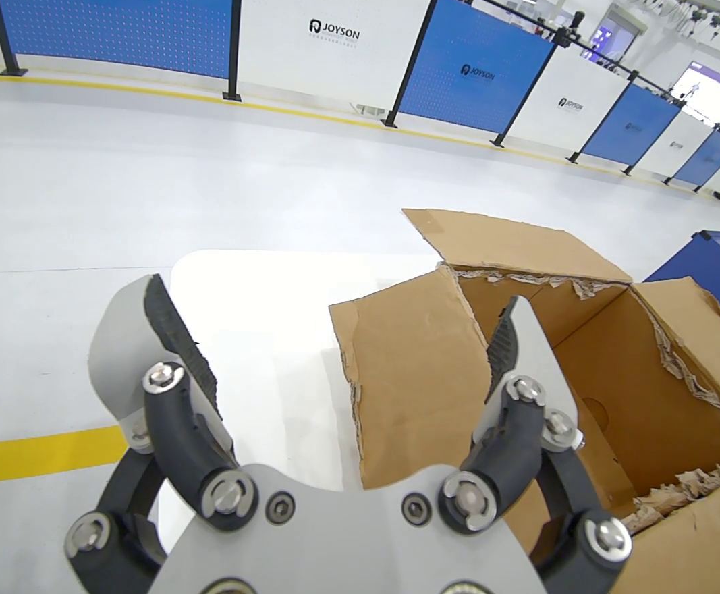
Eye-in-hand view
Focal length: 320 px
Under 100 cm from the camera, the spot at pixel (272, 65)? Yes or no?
no
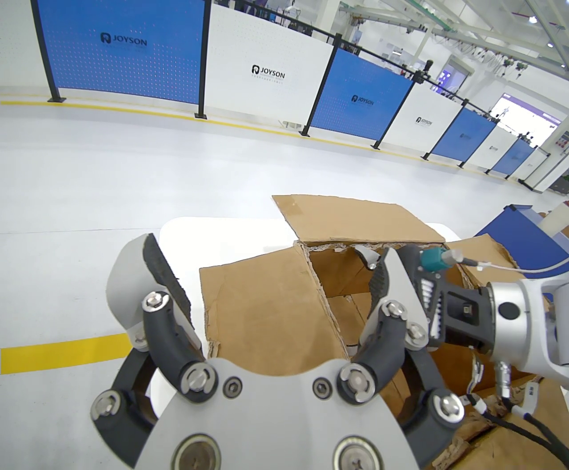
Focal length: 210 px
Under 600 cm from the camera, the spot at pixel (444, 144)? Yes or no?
yes
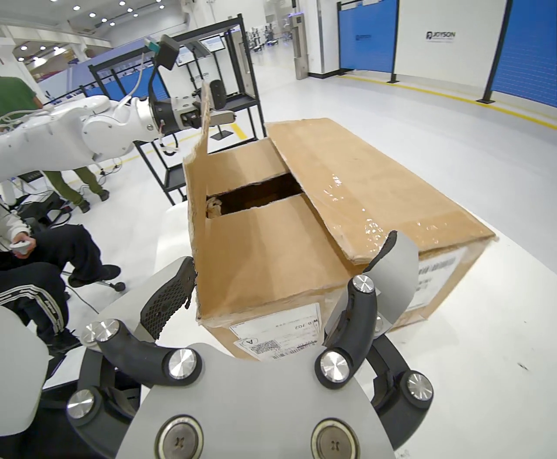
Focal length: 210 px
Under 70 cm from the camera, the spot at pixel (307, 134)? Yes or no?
yes
